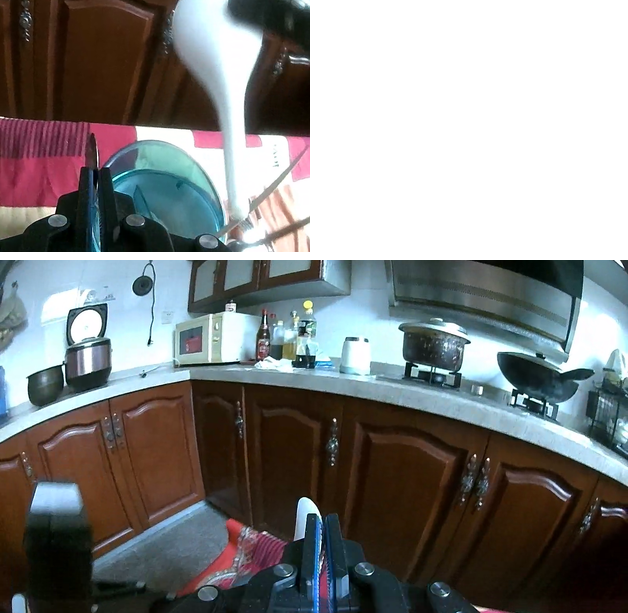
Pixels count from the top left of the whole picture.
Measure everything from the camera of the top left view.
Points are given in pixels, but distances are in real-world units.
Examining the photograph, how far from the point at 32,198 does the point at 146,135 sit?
0.598 ft

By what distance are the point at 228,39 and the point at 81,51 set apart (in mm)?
590

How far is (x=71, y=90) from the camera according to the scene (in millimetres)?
698

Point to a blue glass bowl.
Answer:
[168, 194]

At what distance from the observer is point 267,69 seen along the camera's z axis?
2.547 feet

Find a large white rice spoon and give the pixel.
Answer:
(215, 41)

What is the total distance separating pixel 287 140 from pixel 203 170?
352 millimetres

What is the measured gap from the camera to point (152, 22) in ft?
1.995

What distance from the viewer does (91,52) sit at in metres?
0.631

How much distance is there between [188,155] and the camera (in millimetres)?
211

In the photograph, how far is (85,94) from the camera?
720mm

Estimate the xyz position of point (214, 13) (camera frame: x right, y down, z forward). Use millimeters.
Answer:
(34, -56, 110)

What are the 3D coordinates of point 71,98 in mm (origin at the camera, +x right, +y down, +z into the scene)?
(-266, -89, 720)

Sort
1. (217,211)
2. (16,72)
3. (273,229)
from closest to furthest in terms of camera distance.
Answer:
(217,211) < (273,229) < (16,72)

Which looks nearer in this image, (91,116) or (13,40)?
(13,40)

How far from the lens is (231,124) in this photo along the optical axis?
11.8 cm

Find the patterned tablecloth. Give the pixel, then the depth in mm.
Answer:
(28, 175), 275 mm

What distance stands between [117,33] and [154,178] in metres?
0.503

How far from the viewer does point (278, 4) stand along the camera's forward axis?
0.085 meters

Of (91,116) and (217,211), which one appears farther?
(91,116)
